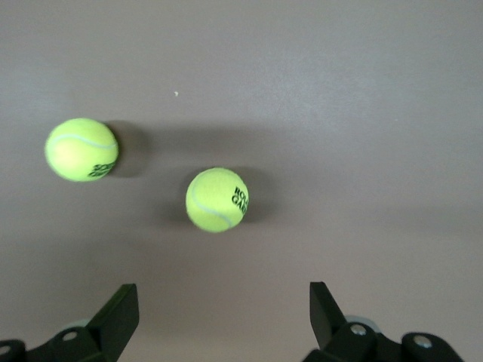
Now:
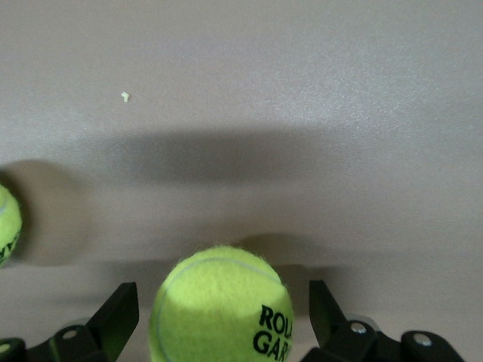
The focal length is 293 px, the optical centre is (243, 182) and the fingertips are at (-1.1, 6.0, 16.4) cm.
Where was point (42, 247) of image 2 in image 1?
[124, 167]
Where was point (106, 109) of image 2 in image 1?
[165, 99]
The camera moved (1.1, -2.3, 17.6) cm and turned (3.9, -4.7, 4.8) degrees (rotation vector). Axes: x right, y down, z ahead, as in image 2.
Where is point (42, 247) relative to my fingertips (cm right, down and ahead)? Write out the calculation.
Match in image 1: (124, 167)
Lens distortion: small
Corrected for the turn = (124, 167) rotated by (-3.9, 4.7, -4.8) degrees = (151, 196)
Shift in x = 151 − 42 = 109 px
Pixels from centre = 151 − 243 = -92 px
Depth = (focal length × move right − pixels from centre × move ahead) ÷ shift = (293 × 1.1 − (-92) × 17.6) ÷ 109 = (322.3 − (-1619.2)) ÷ 109 = 1941.5 ÷ 109 = 17.8 cm
Right of the camera = (x − centre x) × depth ÷ focal length = (42 − 243) × 17.8 ÷ 293 = -12.2 cm
Down from the camera = (y − centre y) × depth ÷ focal length = (247 − 182) × 17.8 ÷ 293 = 3.9 cm
Offset = (right, down, depth) − fingertips = (-12.2, 3.9, 17.8) − (-1.1, 6.0, 16.4) = (-11.1, -2.1, 1.4) cm
Between the fingers? no
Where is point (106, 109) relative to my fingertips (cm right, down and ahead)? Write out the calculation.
Match in image 1: (165, 99)
Lens distortion: small
Corrected for the turn = (165, 99) rotated by (-3.9, 4.7, -4.8) degrees = (186, 127)
Shift in x = 186 − 106 = 80 px
Pixels from centre = 186 − 243 = -57 px
Depth = (focal length × move right − pixels from centre × move ahead) ÷ shift = (293 × 1.1 − (-57) × 17.6) ÷ 80 = (322.3 − (-1003.2)) ÷ 80 = 1325.5 ÷ 80 = 16.6 cm
Right of the camera = (x − centre x) × depth ÷ focal length = (106 − 243) × 16.6 ÷ 293 = -7.8 cm
Down from the camera = (y − centre y) × depth ÷ focal length = (109 − 182) × 16.6 ÷ 293 = -4.1 cm
Offset = (right, down, depth) − fingertips = (-7.8, -4.1, 16.6) − (-1.1, 6.0, 16.4) = (-6.7, -10.1, 0.2) cm
Between the fingers? no
